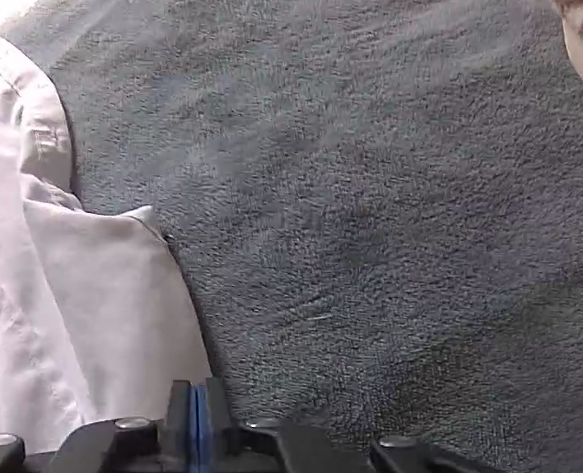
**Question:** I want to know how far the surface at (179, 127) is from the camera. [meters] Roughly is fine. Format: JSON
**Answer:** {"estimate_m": 0.29}

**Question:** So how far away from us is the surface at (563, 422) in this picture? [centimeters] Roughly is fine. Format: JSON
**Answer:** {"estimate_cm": 17}

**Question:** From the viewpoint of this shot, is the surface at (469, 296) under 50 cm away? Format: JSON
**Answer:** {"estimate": true}

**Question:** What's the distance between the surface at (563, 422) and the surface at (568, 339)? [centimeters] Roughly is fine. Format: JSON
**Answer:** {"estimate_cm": 3}

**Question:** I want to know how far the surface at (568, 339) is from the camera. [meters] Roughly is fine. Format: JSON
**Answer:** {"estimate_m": 0.18}

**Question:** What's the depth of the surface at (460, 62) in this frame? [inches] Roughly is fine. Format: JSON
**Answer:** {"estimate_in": 10}

